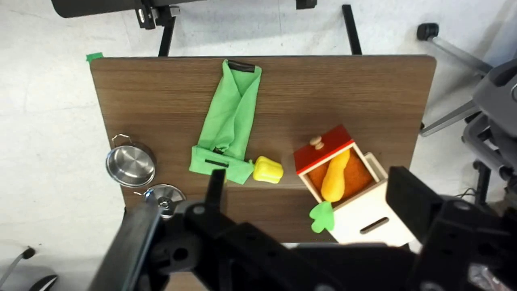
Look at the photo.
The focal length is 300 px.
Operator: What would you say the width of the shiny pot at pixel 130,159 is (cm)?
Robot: 9.6 centimeters
